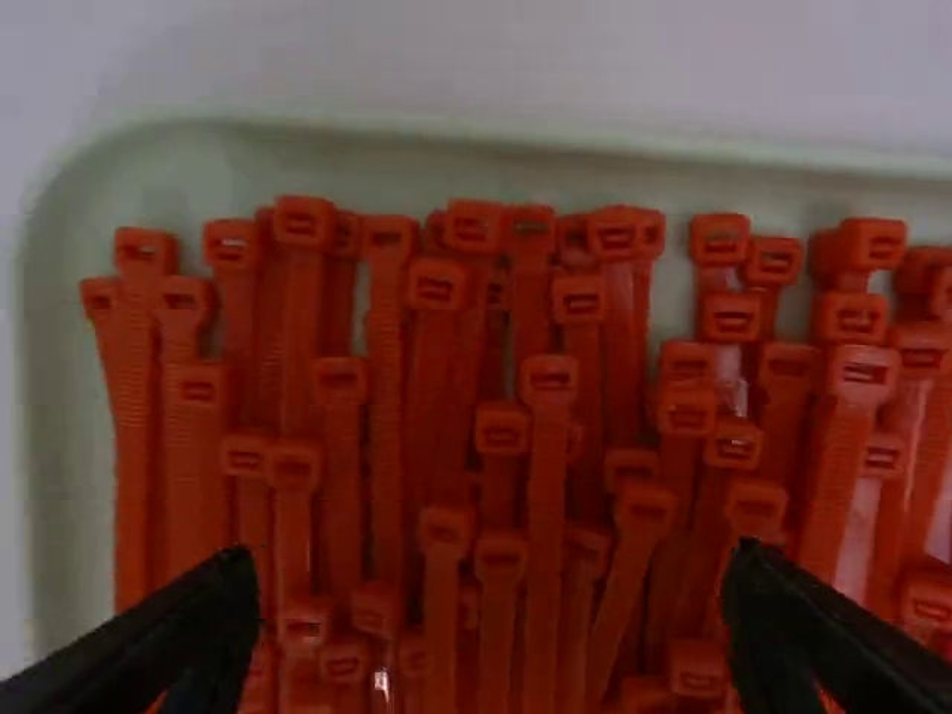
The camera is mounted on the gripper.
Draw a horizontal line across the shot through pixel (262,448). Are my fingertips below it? yes
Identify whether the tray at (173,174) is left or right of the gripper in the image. left
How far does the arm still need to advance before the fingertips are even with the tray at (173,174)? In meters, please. 0.04
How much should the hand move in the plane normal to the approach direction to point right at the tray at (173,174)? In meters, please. left: 0.06, up: 0.06
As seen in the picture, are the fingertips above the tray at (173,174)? no
